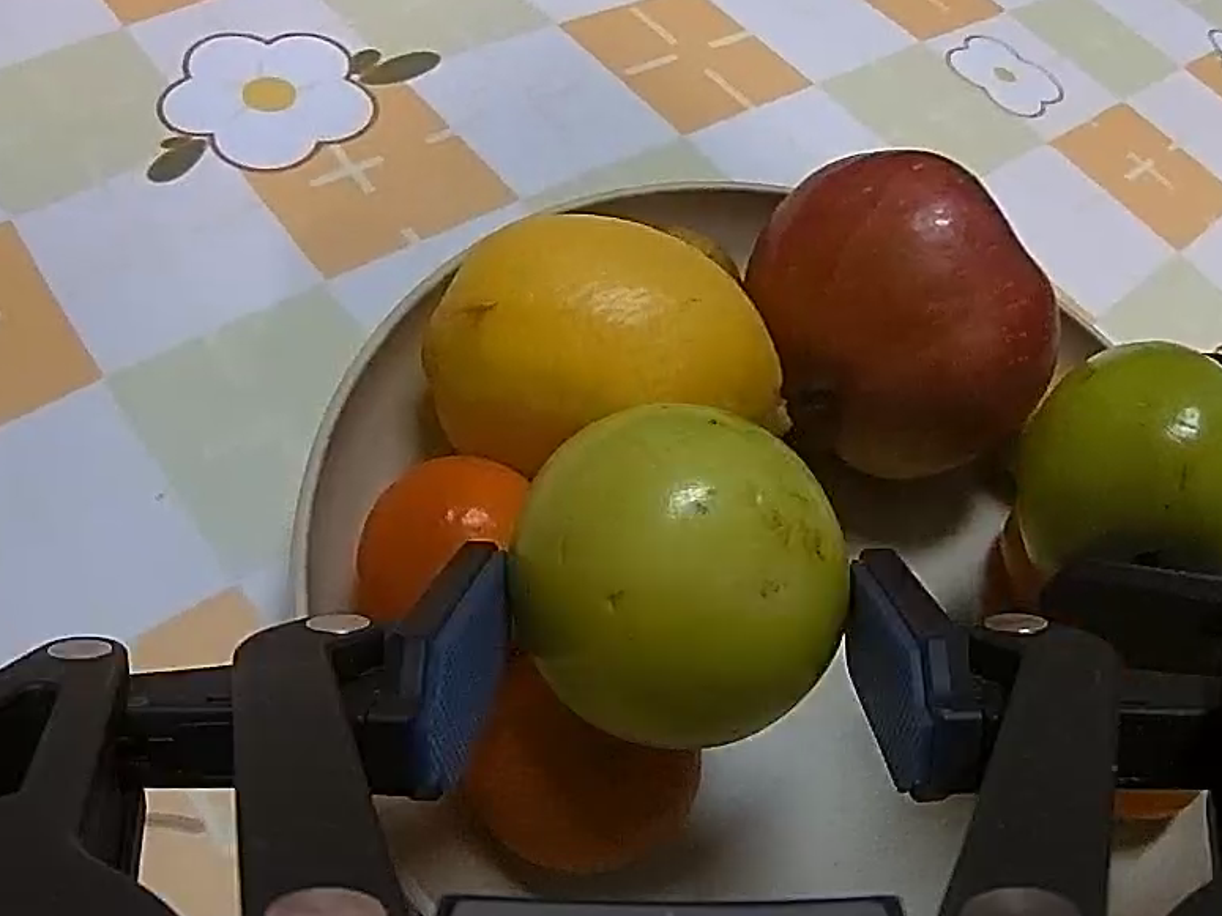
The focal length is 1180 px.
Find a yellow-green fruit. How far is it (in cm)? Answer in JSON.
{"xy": [681, 576], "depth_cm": 13.1}
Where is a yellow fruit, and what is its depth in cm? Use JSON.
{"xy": [558, 327], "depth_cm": 19.1}
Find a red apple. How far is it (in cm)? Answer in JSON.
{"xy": [901, 298], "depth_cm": 21.4}
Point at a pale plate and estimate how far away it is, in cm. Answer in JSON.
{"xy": [795, 811], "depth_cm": 19.4}
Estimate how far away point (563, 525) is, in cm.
13.8
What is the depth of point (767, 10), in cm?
36.7
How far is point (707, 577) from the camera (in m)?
0.13
